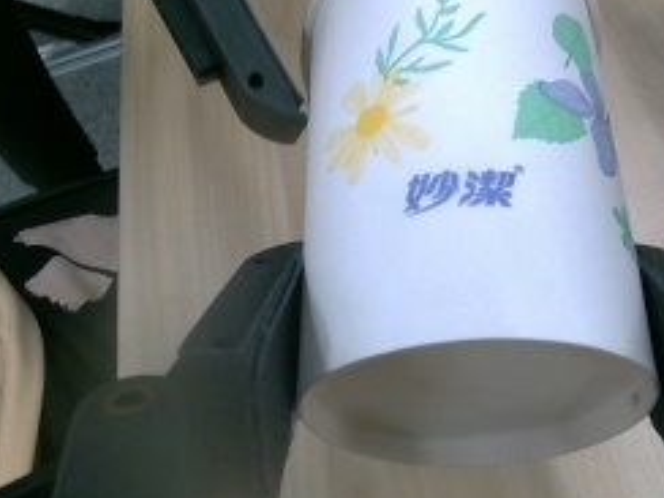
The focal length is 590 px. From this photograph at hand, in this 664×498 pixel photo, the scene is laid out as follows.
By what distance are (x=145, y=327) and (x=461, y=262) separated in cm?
15.5

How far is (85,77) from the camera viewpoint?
1215 millimetres

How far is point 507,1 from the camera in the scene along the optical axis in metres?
0.082

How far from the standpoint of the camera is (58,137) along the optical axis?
0.456 metres

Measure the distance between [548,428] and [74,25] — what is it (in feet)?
4.340

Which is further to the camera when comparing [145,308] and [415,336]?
[145,308]

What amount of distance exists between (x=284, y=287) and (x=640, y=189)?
0.461 feet

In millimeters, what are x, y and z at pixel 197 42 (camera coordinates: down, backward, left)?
(-40, -119, 26)

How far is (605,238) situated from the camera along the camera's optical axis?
0.073 metres

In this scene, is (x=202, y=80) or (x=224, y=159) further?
(x=224, y=159)

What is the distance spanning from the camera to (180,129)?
0.781 feet

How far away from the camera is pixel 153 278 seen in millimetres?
209

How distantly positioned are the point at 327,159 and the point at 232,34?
0.140 feet

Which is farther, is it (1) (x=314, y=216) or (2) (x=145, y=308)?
(2) (x=145, y=308)

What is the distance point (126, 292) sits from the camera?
0.209 meters

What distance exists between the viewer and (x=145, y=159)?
235mm

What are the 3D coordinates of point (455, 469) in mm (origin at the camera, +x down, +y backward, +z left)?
(59, -155, -33)
